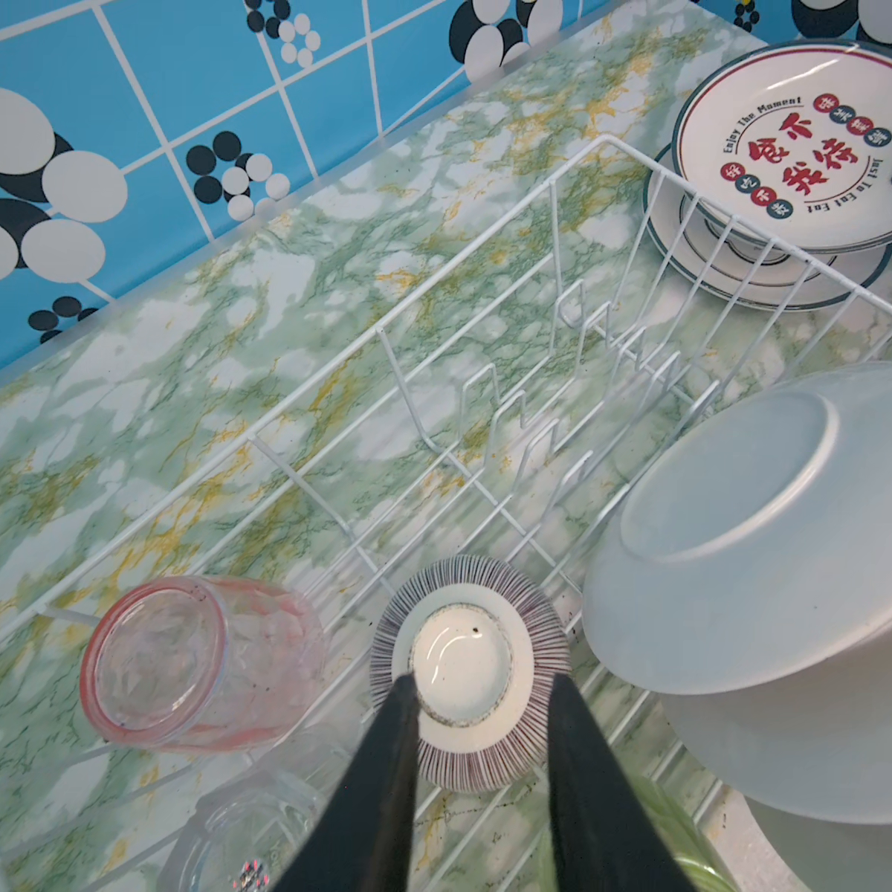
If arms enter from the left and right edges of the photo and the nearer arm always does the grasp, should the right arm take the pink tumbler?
no
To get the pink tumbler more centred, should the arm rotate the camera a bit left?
yes
